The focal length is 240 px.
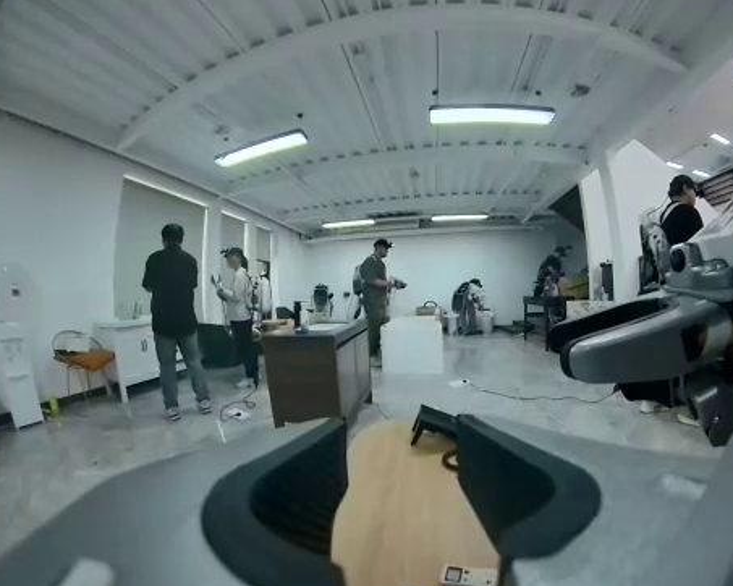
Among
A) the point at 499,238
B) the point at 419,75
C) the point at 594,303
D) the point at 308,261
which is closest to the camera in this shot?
the point at 419,75

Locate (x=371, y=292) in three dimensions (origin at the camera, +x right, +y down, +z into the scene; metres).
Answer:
(0.058, -0.010, 3.053)

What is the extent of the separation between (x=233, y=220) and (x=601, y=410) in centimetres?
570.8

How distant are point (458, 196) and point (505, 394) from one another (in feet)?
12.377

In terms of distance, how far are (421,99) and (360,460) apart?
2820 millimetres

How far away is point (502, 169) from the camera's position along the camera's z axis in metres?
3.219

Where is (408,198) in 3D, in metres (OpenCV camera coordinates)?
(0.795, -1.864, 4.558)

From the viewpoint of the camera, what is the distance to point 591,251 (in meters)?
2.664

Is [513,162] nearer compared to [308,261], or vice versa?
[513,162]

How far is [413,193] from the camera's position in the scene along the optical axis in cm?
438.3

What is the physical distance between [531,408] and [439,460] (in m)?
1.480

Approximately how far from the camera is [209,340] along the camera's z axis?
3.164 meters

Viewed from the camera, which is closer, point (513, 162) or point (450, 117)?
point (450, 117)

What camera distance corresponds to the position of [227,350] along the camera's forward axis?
3.161 m

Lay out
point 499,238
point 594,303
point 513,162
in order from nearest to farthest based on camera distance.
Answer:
point 594,303 → point 513,162 → point 499,238

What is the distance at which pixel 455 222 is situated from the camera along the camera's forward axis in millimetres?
4784

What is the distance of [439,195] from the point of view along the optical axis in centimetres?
439.4

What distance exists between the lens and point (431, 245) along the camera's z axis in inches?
196.32

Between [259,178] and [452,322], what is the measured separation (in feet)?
14.982

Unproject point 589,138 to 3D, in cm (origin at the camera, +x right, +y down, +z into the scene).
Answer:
(277.2, -203.3, 205.4)

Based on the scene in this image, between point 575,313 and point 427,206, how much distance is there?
3.238m

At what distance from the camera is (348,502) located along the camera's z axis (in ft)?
1.582
